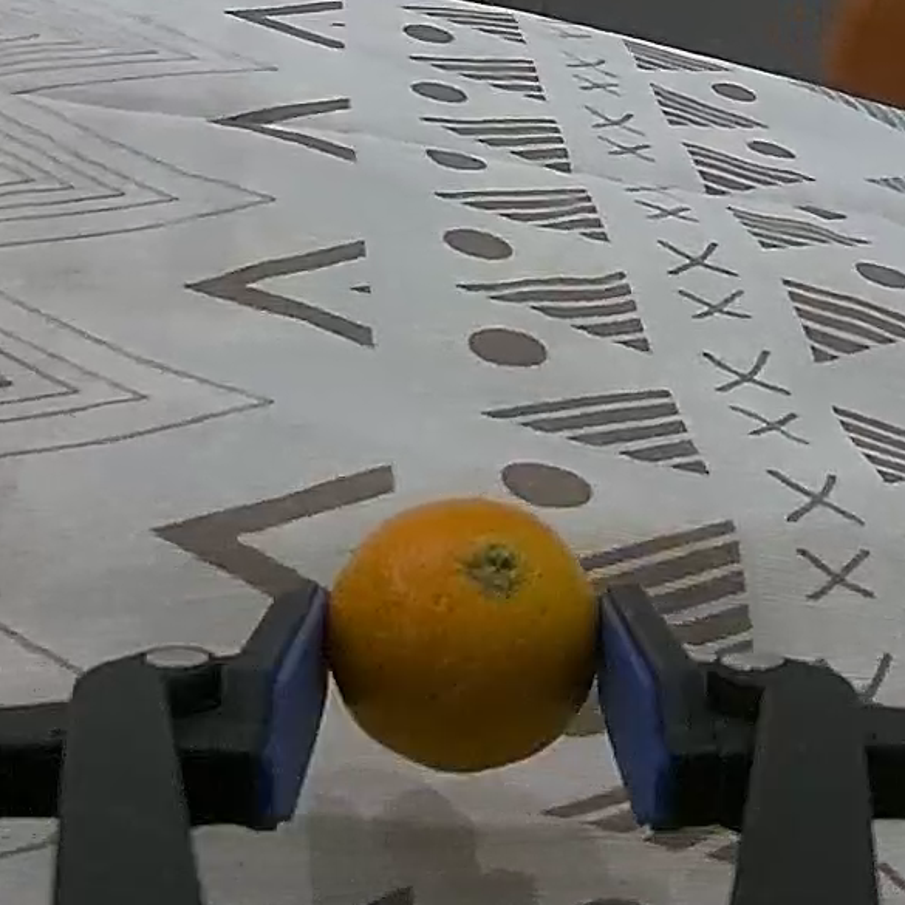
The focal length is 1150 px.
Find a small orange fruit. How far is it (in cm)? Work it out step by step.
Pixel: (460, 619)
Edges: (461, 498), (461, 771)
Size in pixels = 771 - 498 = 273 px
Real size ≈ 3.5 cm
Depth = focal length · real size / size in pixels = 1150 · 3.5 / 273 = 14.7 cm
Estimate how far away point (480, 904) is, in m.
0.163
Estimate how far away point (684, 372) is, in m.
0.283
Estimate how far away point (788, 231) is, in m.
0.351
